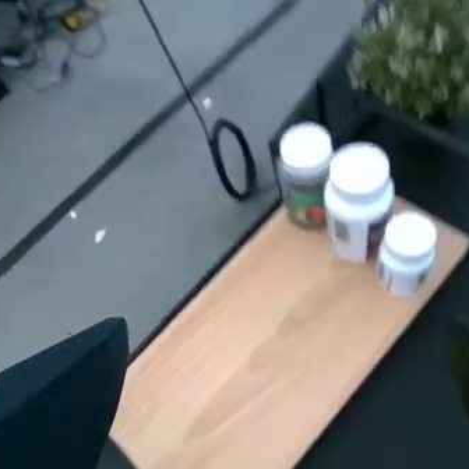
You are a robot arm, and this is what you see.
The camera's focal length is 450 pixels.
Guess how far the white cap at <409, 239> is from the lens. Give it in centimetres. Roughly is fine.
Its depth is about 40 cm.

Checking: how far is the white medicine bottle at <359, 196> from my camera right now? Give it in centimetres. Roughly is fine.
About 40 cm.

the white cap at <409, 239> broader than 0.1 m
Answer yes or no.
no

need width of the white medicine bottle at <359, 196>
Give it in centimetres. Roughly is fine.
About 6 cm, judging by the image.

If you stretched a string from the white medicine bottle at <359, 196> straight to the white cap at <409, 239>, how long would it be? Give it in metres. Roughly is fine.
About 0.06 m.

